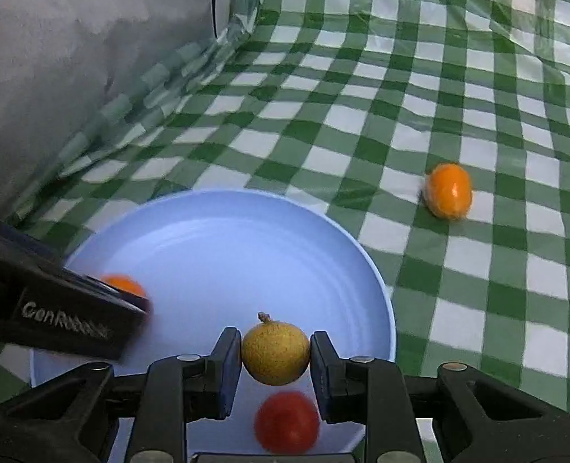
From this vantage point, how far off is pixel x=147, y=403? About 7.4 cm
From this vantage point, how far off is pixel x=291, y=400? About 18.4 cm
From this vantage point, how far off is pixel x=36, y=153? About 29.7 cm
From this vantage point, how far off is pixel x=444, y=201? About 28.4 cm
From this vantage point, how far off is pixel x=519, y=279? About 25.0 cm
